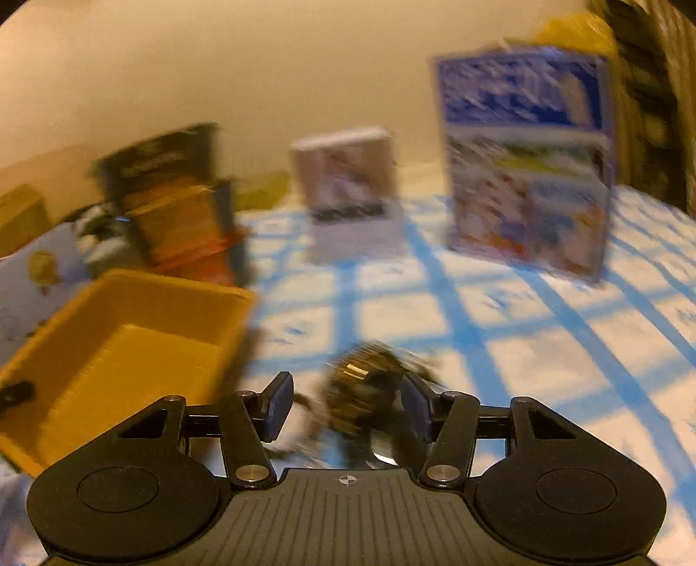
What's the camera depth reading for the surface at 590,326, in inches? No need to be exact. 10 in from the camera.
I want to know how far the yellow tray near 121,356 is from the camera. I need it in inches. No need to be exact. I'd estimate 12 in.
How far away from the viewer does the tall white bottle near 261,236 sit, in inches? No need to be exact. I don't see any tall white bottle in this image.
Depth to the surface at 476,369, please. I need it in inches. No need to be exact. I'd say 10 in.
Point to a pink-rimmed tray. I can't tell, because I don't see any pink-rimmed tray.
